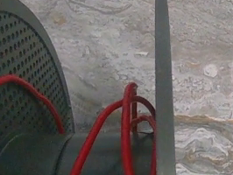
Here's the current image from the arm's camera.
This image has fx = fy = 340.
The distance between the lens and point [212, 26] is 10 inches.
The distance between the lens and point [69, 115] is 9 inches.
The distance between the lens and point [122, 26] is 10 inches.
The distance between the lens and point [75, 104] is 10 inches.
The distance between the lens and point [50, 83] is 8 inches.
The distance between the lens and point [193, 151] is 10 inches.
